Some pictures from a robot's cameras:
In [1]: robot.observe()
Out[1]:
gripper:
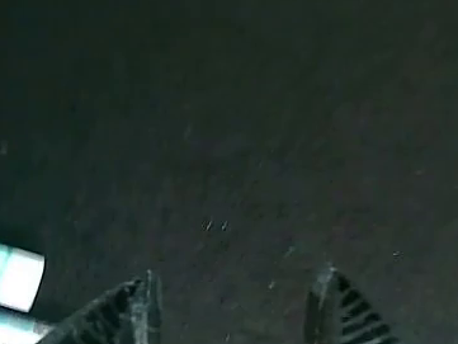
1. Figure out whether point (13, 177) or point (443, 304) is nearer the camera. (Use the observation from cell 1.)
point (13, 177)
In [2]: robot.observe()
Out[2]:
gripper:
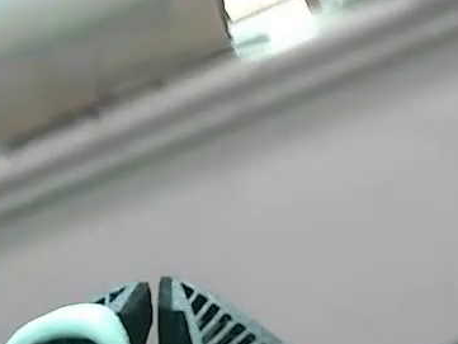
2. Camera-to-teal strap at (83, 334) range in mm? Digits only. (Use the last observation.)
105
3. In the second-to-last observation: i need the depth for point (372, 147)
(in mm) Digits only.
256
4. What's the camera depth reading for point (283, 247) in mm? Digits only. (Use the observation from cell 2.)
384
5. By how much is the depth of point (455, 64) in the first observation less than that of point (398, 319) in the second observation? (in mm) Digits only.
153
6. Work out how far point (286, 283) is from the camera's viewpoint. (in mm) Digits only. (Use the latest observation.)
393
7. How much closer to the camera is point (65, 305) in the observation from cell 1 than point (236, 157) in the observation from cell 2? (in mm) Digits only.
123
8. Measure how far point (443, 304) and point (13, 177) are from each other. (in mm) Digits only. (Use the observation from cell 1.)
200
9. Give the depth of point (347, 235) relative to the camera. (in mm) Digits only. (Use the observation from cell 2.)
390
